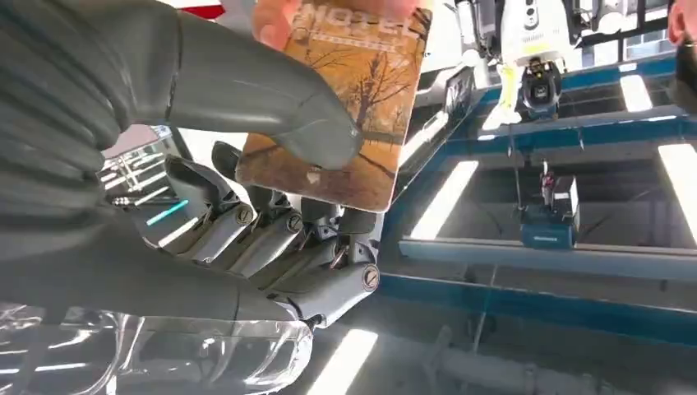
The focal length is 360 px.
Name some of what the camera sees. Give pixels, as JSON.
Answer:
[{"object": "orange-brown printed hotel card", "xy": [345, 108]}]

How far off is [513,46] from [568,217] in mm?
977

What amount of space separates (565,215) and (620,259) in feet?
1.326

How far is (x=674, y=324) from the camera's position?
1.623 meters

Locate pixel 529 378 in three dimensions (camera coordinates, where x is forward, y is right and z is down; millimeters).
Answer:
(1782, 913, 906)

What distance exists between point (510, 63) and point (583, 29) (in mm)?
331

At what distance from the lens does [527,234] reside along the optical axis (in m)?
2.046

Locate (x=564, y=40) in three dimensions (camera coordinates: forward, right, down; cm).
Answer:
(161.9, 98.9, -73.4)

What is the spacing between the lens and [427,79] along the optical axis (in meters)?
9.197

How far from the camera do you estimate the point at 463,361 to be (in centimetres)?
198.2

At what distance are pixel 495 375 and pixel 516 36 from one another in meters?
1.710

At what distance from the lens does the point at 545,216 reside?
2.024m

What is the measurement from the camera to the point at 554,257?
7.048 feet

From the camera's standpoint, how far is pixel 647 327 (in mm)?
1686

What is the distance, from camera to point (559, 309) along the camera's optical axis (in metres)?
1.880
